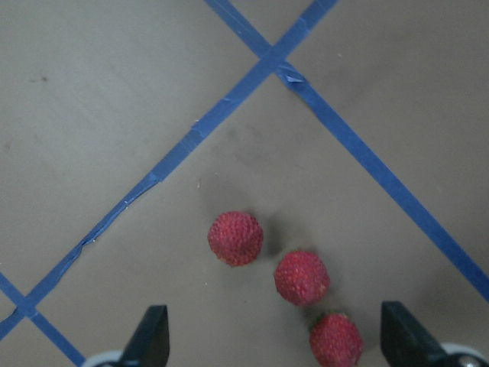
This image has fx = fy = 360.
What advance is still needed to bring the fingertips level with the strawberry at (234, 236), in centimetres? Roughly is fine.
3
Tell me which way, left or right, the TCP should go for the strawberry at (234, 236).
left
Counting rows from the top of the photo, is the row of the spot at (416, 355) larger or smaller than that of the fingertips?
larger
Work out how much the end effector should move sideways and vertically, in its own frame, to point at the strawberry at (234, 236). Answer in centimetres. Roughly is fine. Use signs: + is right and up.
-2, 3
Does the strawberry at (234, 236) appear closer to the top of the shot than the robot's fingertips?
yes
